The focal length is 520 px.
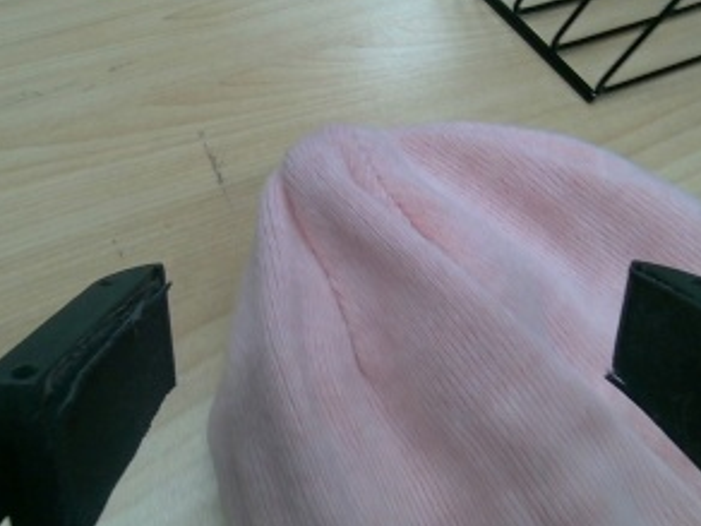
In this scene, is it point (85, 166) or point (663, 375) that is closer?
point (663, 375)

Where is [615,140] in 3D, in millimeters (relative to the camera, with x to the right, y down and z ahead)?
(114, -53, 226)

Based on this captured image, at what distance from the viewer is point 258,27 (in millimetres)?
252

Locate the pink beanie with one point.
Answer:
(476, 339)

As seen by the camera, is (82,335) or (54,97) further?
(54,97)

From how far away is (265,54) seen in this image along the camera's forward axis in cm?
24.2

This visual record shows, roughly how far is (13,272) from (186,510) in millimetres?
102

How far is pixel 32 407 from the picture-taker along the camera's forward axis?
6.0 cm

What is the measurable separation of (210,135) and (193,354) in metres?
0.095

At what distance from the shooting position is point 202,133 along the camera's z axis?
21.3cm

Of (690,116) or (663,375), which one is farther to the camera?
(690,116)

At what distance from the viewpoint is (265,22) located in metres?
0.254

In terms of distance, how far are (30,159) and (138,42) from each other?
0.262ft

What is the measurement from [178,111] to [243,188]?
0.052 metres

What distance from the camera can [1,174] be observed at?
19.6 cm

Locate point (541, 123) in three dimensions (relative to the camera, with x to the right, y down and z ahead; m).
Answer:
(0.083, -0.061, 0.228)

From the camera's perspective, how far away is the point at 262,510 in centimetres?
13.8

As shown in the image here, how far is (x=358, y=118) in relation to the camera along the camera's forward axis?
0.729ft
